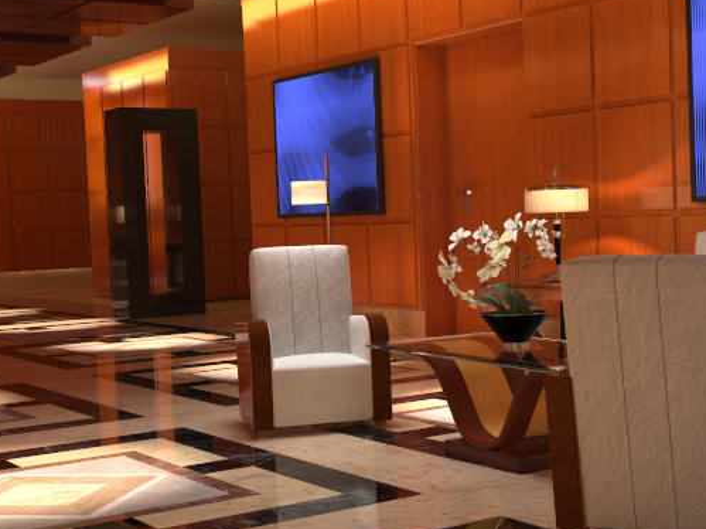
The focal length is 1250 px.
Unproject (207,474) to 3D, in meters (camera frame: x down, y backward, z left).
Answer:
(0.93, -5.62, 0.64)

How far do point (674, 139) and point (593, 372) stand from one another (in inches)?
196

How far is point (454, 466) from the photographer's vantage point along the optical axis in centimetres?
553

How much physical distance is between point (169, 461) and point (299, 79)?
743 centimetres

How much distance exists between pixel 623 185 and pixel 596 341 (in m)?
5.24

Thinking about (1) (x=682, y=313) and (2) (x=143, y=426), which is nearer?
(1) (x=682, y=313)

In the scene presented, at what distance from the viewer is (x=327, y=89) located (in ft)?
40.6

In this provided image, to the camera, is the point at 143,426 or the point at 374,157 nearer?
the point at 143,426

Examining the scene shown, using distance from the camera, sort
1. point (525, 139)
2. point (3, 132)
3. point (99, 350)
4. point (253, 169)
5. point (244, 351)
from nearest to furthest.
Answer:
point (244, 351), point (525, 139), point (99, 350), point (253, 169), point (3, 132)

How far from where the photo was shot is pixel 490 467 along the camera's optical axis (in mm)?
5457

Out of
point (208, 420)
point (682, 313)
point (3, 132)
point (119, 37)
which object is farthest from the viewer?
point (3, 132)

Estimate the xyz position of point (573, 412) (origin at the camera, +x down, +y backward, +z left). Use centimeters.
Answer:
(49, -408, -73)

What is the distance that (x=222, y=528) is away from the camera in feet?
15.2

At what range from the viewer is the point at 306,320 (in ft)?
22.7

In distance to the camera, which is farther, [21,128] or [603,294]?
[21,128]

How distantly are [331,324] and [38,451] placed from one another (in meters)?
1.67

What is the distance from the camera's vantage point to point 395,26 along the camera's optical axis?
1141 centimetres

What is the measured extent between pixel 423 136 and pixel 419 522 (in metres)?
7.08

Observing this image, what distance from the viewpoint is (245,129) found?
17.9 metres

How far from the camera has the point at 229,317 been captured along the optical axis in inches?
580

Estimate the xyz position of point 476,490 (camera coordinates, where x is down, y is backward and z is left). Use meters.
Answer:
(0.91, -5.03, -0.50)

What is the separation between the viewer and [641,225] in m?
8.88

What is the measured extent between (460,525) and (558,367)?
0.83 meters
